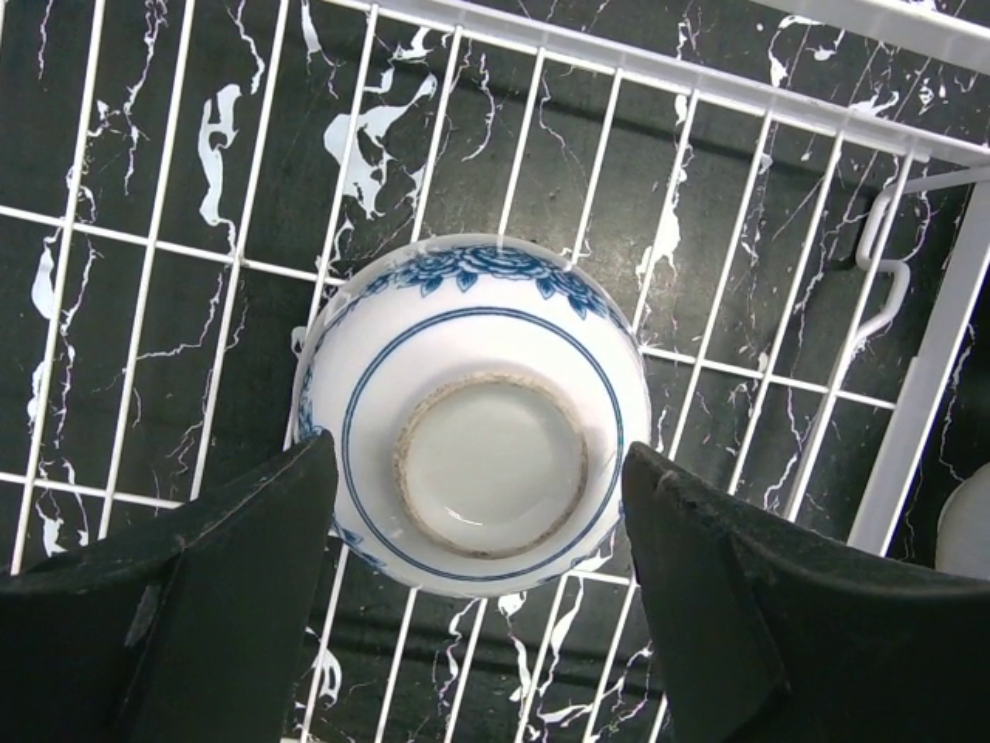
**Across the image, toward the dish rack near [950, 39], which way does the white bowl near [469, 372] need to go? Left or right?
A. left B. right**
B.

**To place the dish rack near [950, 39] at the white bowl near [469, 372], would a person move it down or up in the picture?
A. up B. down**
B.

